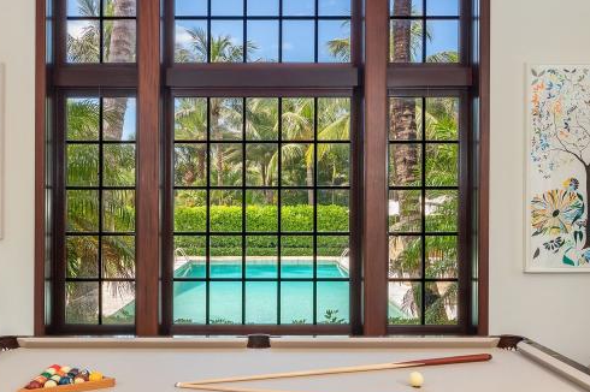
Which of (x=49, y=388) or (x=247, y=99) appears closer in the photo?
(x=49, y=388)

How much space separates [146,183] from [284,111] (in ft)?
3.48

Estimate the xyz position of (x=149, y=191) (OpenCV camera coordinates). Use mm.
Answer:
(-970, -26, 4168)

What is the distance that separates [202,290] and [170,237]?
17.0 inches

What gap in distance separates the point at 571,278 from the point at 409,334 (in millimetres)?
1113

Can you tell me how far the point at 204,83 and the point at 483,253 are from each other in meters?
2.18

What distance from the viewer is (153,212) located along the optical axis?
4177 mm

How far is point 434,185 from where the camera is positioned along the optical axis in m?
4.47

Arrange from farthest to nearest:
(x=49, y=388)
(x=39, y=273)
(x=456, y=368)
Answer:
(x=39, y=273) > (x=456, y=368) > (x=49, y=388)

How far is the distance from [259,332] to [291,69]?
1822mm

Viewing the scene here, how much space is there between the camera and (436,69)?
174 inches

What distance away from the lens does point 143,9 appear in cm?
419

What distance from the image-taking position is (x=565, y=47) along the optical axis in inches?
171

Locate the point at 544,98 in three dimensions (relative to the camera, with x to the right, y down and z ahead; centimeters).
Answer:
(161, -63, 429)

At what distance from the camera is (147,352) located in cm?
262

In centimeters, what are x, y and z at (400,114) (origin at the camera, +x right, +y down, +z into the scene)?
(71, -56, 448)

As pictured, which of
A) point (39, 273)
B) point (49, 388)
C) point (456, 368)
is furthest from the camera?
point (39, 273)

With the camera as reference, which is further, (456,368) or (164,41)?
(164,41)

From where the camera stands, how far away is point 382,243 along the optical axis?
14.0ft

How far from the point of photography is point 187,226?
4.36 metres

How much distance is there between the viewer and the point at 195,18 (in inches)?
172

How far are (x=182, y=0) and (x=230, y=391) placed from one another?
3.09 meters

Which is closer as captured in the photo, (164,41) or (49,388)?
(49,388)
